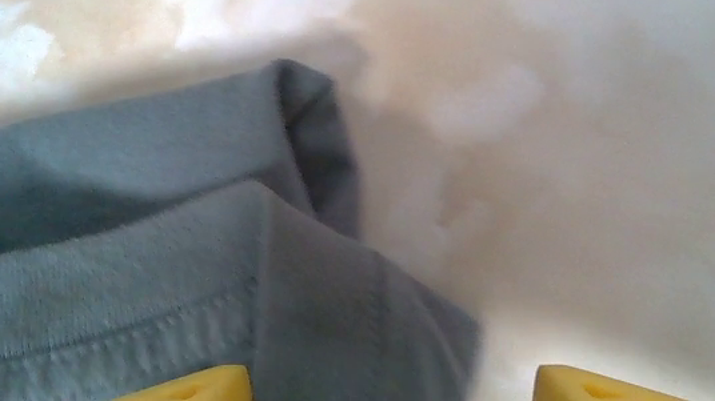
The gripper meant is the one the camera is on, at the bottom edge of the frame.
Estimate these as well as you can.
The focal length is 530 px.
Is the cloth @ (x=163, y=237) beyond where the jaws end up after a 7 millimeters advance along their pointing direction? yes
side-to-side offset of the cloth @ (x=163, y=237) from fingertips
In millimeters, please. left: 44 millimeters
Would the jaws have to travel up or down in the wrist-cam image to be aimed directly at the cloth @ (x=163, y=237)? up
